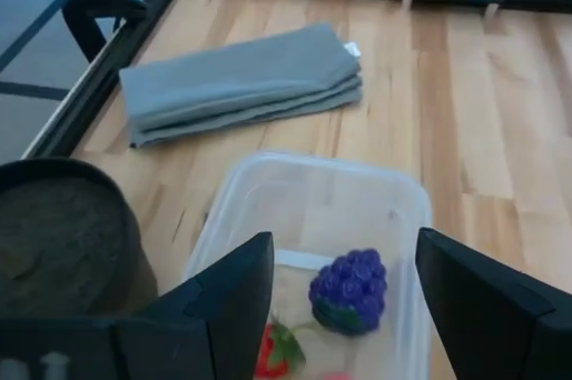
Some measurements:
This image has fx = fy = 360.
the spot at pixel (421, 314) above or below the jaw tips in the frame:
below
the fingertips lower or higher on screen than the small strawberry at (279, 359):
higher
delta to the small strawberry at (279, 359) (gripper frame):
2.8 centimeters to the left, 11.2 centimeters down, 6.5 centimeters forward
